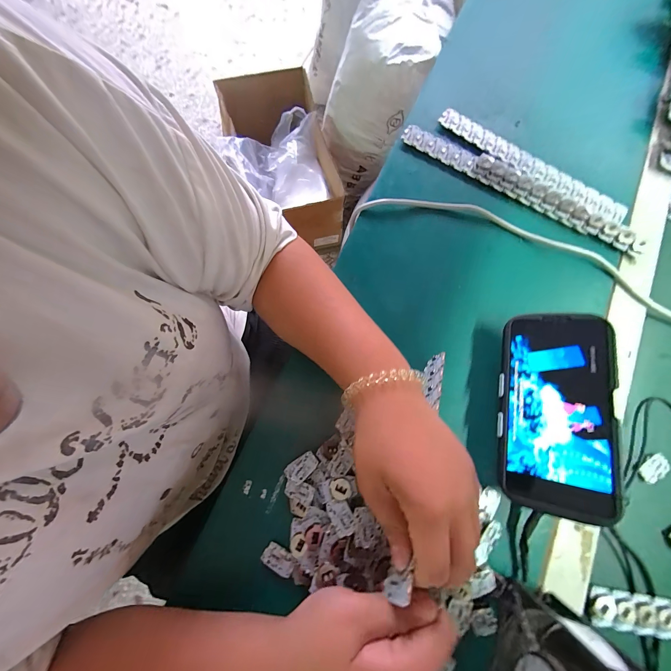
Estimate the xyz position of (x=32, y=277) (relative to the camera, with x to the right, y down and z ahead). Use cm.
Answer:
(-14.1, -2.7, 13.6)

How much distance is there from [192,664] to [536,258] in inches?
19.07

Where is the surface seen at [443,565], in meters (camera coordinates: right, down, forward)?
(0.063, 0.133, 0.170)

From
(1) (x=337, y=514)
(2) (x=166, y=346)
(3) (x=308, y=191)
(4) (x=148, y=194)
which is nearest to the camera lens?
(4) (x=148, y=194)

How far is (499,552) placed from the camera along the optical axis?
27.1cm

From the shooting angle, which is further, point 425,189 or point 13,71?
point 425,189

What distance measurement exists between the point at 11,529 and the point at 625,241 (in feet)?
1.93

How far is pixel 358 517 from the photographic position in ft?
0.82

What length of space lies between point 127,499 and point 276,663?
0.15 metres

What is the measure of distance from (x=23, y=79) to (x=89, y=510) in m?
0.24

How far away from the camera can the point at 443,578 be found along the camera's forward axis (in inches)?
6.78

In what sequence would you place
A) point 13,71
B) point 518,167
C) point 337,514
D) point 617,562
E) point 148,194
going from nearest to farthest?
point 13,71 < point 148,194 < point 337,514 < point 617,562 < point 518,167

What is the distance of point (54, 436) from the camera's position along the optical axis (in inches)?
6.66

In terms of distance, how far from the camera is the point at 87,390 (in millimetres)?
179

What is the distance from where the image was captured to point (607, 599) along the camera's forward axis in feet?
0.88

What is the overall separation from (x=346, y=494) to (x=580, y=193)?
44.4 cm

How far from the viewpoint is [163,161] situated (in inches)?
6.42

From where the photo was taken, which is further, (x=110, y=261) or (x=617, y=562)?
(x=617, y=562)

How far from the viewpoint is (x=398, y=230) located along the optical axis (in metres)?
0.35

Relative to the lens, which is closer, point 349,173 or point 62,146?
point 62,146

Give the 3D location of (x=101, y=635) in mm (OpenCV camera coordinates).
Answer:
(-184, 236, 231)

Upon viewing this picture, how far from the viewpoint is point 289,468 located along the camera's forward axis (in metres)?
0.28

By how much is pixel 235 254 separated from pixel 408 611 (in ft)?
0.91
